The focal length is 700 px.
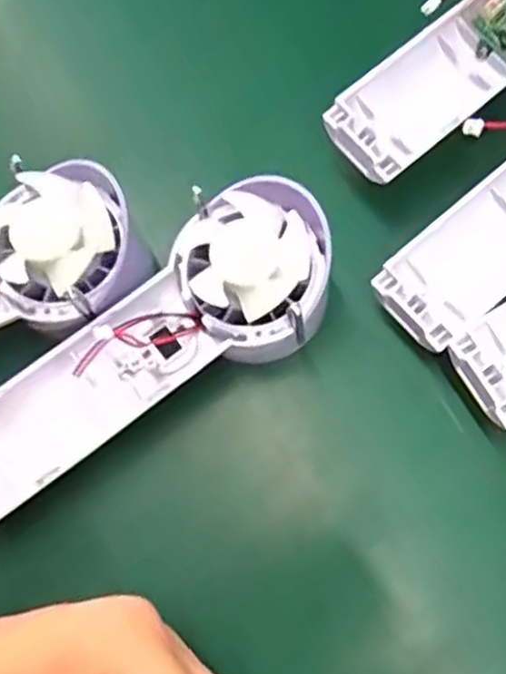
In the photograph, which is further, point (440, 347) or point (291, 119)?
point (291, 119)

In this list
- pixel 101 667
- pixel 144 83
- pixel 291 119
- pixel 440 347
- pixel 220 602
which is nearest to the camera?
pixel 101 667

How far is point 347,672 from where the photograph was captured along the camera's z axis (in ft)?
0.95

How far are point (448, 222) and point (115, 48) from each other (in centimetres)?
41.4

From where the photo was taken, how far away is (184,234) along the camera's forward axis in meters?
0.29

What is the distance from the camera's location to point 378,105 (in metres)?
0.30

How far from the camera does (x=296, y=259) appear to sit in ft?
0.88

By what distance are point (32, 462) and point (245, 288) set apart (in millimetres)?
113

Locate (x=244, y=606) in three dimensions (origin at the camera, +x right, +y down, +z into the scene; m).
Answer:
(-0.003, 0.117, 0.302)

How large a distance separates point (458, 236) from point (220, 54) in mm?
461

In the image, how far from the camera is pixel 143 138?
0.69m

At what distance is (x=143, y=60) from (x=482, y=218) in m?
0.43

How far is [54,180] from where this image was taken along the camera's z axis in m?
0.28

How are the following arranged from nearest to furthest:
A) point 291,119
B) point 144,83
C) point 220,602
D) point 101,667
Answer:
point 101,667 < point 220,602 < point 144,83 < point 291,119

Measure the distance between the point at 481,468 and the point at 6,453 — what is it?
194 millimetres

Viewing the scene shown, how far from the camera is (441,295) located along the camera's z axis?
284mm

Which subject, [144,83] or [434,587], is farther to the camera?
[144,83]

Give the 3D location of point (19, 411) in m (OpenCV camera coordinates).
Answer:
(-0.091, 0.030, 0.285)

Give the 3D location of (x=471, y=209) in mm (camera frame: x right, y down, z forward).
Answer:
(93, -54, 291)

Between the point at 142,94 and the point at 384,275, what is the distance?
44.4cm

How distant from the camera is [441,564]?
28.7 cm

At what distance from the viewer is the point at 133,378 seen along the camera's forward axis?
289 mm

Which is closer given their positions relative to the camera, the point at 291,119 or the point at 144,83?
the point at 144,83
